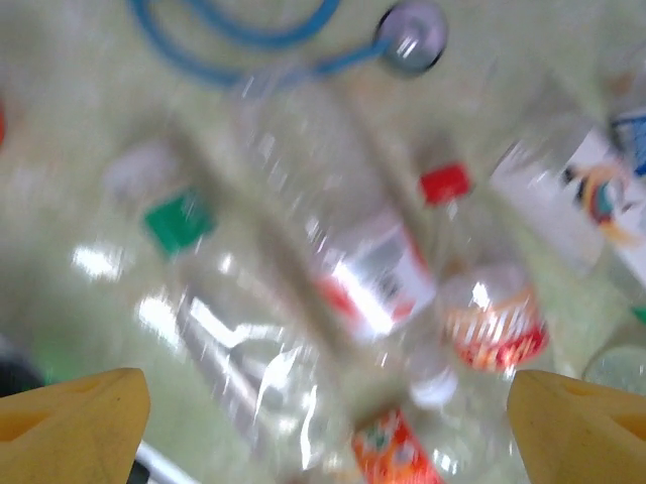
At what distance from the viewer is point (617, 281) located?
0.319 metres

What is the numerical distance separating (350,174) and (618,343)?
0.883 ft

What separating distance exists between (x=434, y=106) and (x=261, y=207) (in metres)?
0.138

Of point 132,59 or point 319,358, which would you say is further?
point 319,358

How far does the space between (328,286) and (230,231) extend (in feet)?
0.265

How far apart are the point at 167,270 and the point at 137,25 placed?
15.1 cm

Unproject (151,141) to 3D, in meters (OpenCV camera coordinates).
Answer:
(-0.106, -0.062, 0.245)

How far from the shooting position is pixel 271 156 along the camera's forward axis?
0.260 metres

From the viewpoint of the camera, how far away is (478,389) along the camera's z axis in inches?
12.25

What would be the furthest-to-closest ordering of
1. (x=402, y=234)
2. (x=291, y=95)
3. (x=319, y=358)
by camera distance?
(x=319, y=358)
(x=291, y=95)
(x=402, y=234)

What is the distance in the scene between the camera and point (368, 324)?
0.734ft

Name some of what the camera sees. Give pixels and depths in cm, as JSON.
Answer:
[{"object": "orange-label bottle", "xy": [396, 451], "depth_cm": 25.7}, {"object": "grey disc", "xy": [408, 25], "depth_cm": 25.6}, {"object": "red-label bottle", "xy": [378, 278], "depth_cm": 21.7}]

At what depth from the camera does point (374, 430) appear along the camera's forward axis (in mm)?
276

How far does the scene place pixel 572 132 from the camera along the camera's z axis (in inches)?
9.20

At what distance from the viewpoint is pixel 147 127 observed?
9.63 inches

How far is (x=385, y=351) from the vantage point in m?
0.293

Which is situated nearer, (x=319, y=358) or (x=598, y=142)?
(x=598, y=142)

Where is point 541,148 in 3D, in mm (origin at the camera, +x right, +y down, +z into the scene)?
(142, -60, 255)
